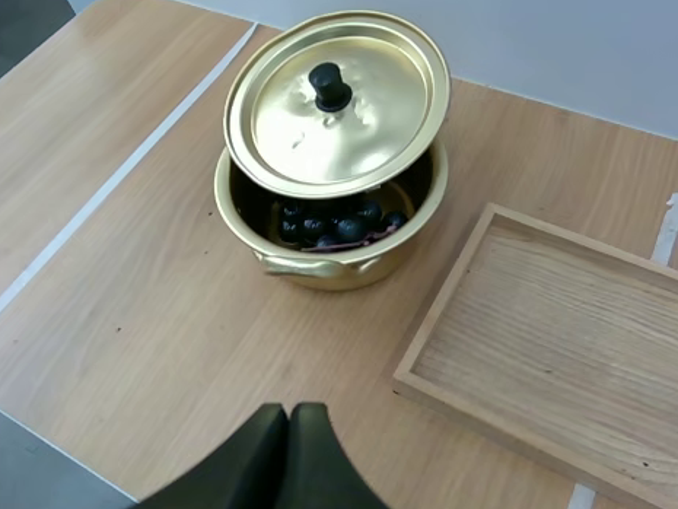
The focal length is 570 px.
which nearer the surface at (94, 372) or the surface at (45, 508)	surface at (94, 372)
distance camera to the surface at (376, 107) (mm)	381
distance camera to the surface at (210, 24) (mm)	637
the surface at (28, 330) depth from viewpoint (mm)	440
